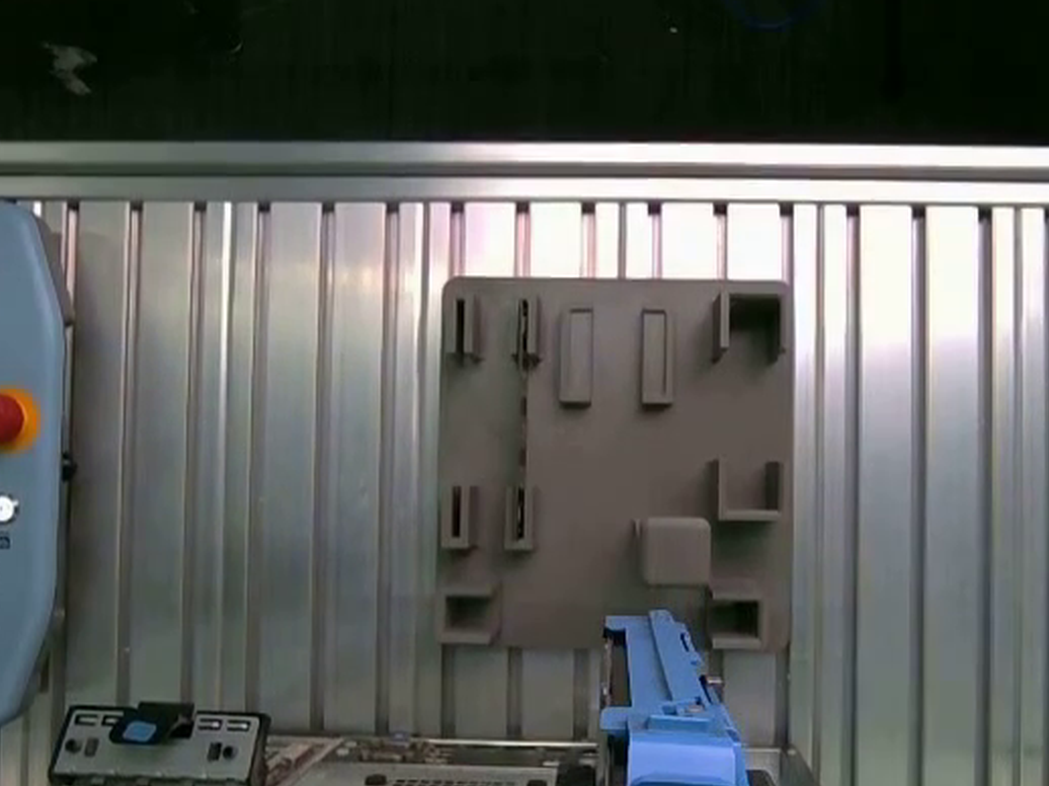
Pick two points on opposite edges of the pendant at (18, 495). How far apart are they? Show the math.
Real size ~ 28.5 cm
Endpoints: (18, 207), (18, 716)
Apparent size = 716 - 207 = 509 px
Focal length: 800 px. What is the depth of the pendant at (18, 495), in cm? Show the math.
Distance from the camera = focal length * real size / apparent size = 800 * 28.5 / 509 = 44.8 cm
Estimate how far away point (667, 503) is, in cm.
46.6
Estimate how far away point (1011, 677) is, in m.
0.473
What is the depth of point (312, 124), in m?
1.301
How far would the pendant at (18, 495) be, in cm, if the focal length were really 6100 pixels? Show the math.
Distance from the camera = focal length * real size / apparent size = 6100 * 28.5 / 509 = 341.6 cm
